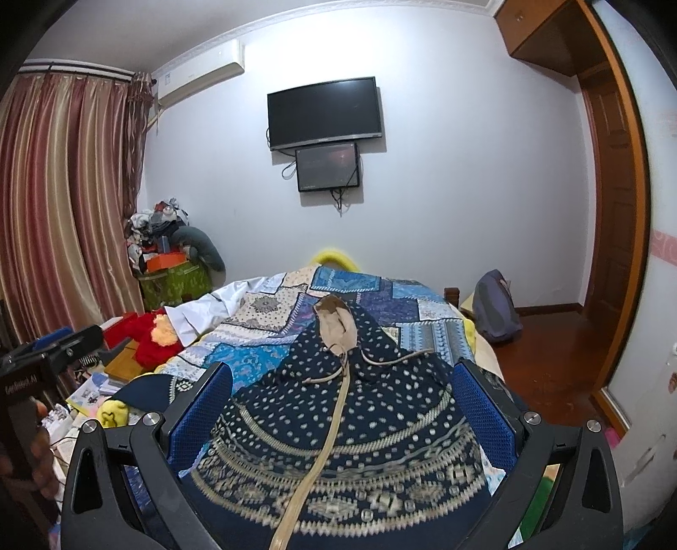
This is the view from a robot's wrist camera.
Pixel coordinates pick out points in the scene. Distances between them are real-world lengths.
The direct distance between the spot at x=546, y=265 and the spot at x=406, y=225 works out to 1.20 m.
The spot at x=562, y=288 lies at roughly 1.58 m from the camera.
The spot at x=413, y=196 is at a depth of 1.58 m.
